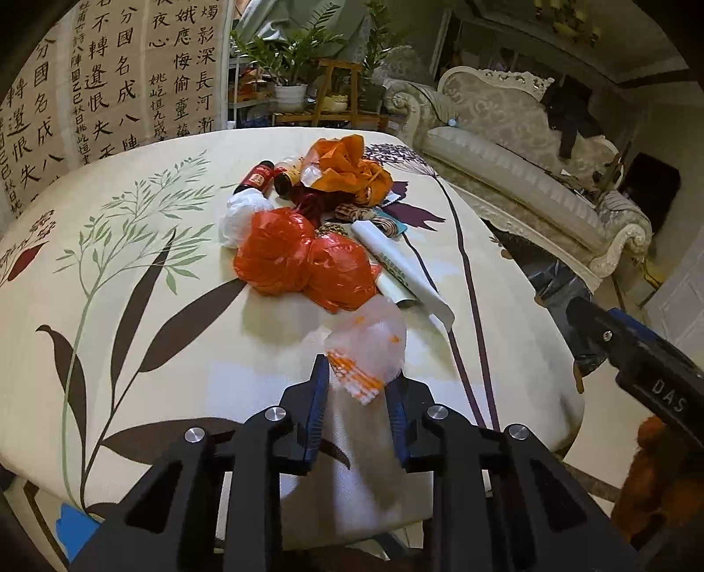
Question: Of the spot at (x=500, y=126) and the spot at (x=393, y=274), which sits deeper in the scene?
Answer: That would be the spot at (x=500, y=126).

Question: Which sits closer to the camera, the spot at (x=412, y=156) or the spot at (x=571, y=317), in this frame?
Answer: The spot at (x=571, y=317) sits closer.

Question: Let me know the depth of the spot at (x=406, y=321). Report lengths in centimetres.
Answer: Its depth is about 15.8 centimetres.

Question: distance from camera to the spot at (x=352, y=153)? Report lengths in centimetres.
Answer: Roughly 18.8 centimetres.

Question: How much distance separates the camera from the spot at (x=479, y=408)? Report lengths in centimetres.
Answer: Approximately 12.5 centimetres.

